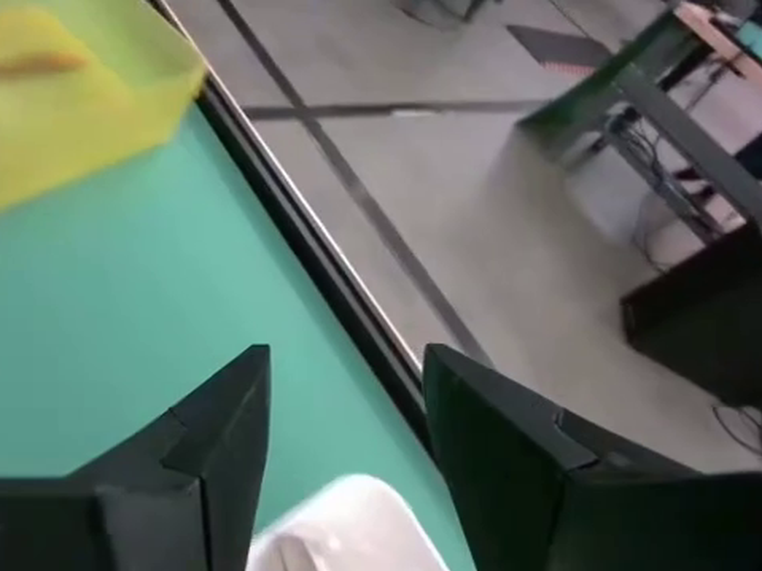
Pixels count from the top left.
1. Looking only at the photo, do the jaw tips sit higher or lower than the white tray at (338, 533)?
Higher.
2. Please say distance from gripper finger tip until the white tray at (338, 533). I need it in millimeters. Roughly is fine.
124 millimeters.
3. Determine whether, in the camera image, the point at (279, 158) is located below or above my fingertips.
Above.
